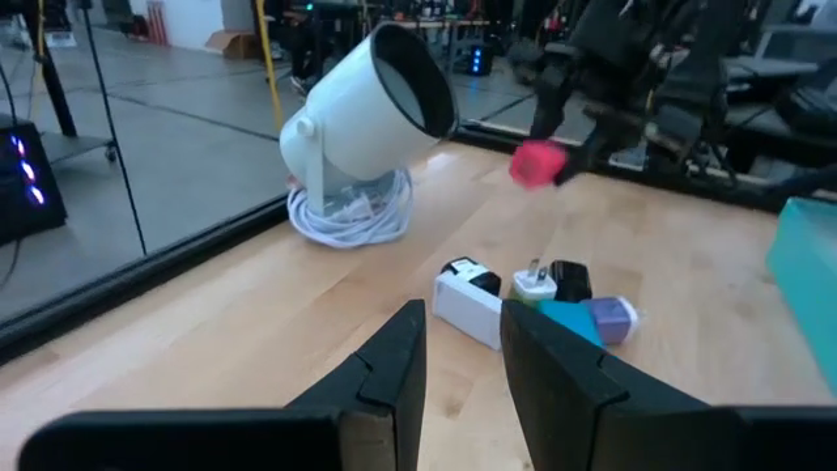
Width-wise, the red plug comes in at 1.6in.
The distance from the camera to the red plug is 14.5in.
